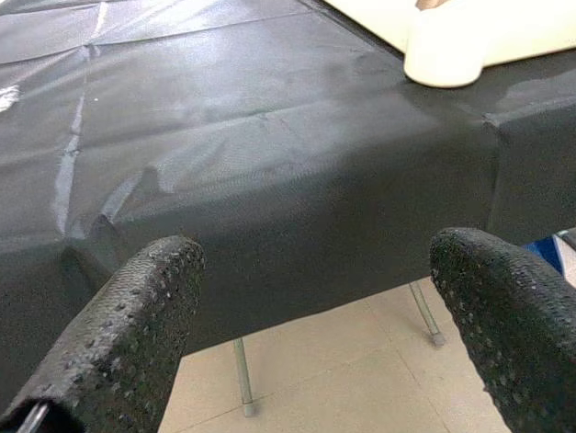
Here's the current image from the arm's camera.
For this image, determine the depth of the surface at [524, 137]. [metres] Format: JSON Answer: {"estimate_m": 0.244}
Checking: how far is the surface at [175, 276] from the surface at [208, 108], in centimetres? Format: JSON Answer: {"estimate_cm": 22.4}
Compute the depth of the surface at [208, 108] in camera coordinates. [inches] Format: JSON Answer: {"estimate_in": 11.0}
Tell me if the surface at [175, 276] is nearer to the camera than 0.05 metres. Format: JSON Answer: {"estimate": false}
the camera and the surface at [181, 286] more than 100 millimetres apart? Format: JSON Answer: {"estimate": false}
